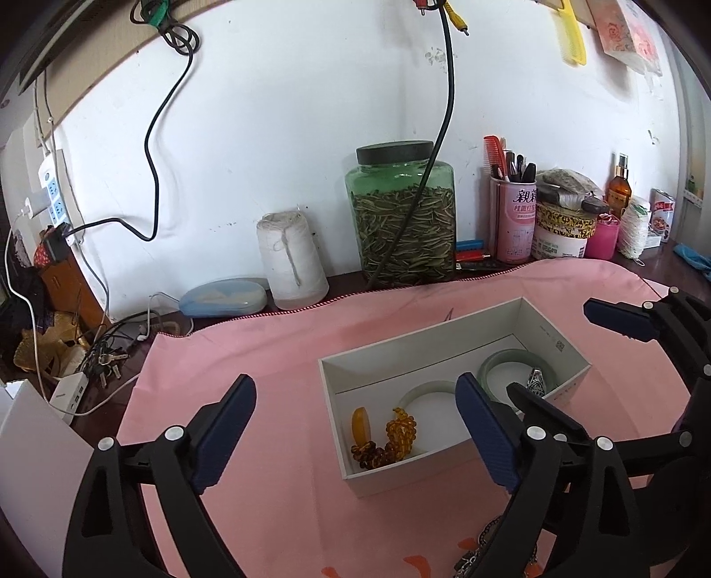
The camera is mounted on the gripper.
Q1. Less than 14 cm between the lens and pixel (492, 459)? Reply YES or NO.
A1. YES

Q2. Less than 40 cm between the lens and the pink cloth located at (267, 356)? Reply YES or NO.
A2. YES

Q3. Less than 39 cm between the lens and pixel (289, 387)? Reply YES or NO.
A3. YES

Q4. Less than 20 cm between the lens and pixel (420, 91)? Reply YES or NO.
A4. NO

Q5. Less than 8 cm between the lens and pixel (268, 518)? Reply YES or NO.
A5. NO

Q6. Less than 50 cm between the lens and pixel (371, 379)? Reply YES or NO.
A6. YES

